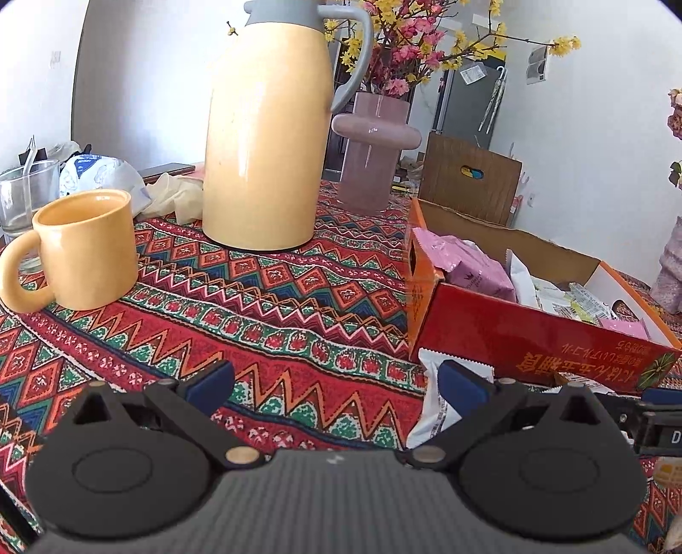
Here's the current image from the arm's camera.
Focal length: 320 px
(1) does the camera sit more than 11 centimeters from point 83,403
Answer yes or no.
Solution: No.
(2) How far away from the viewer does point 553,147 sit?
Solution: 145.4 centimeters.
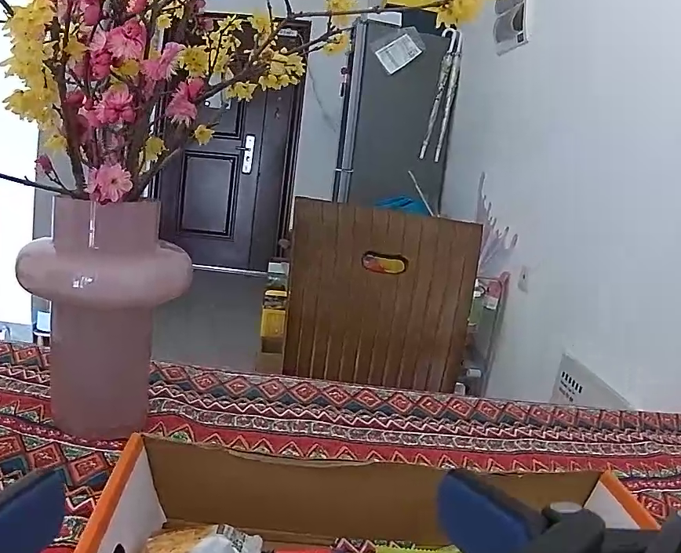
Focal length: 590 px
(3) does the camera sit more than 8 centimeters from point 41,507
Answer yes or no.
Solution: Yes.
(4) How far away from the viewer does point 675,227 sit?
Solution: 116.9 centimeters.
